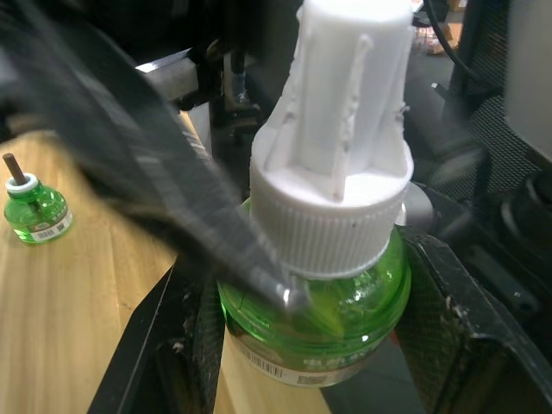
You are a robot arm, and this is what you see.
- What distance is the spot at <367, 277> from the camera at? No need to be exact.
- Depth: 7 cm.
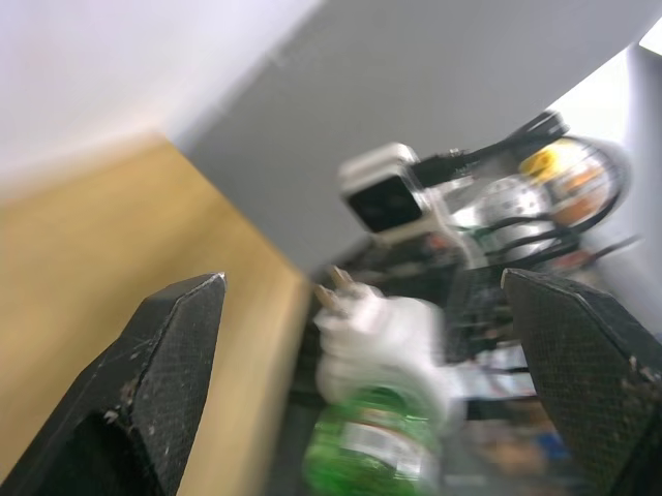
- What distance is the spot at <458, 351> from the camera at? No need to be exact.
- Depth: 17 cm.
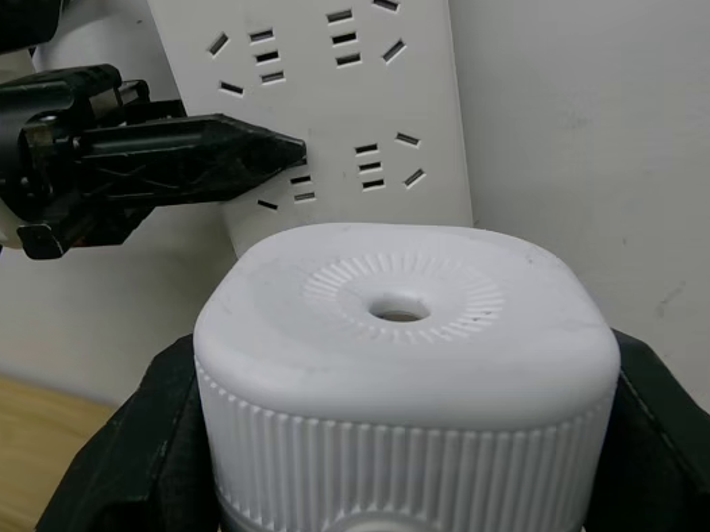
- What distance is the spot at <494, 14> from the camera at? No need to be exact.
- Depth: 19 cm.
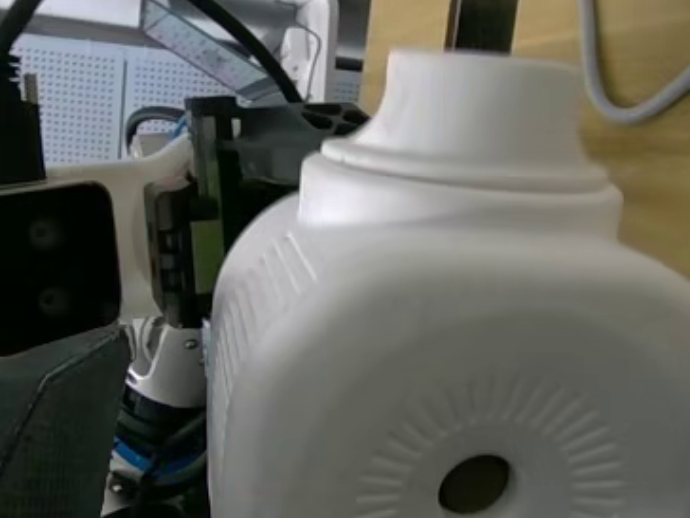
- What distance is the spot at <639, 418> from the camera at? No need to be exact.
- Depth: 8 cm.
